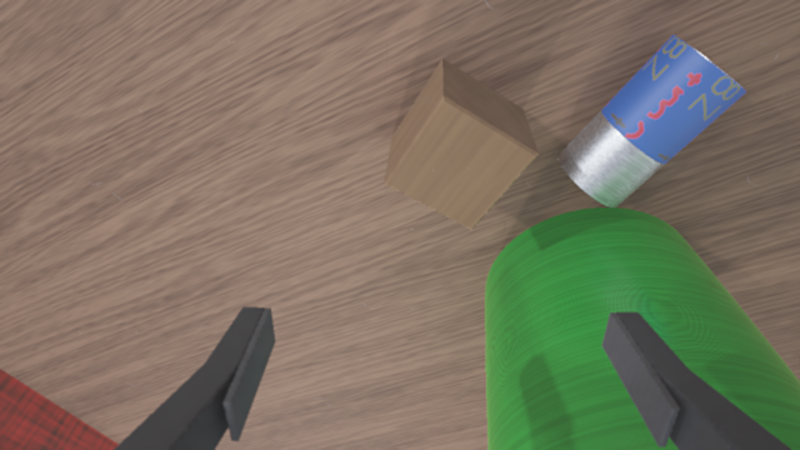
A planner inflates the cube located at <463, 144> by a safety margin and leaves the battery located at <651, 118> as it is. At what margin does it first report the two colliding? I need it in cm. 2.1
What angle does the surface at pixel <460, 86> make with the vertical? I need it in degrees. 0
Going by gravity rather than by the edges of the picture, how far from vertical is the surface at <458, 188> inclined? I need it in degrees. 90
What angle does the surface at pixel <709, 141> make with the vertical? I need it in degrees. 90
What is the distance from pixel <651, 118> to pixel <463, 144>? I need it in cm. 7.0
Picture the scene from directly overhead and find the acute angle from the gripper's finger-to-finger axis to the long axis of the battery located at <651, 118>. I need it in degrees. 59
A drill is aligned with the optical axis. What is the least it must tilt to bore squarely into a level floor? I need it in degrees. 37
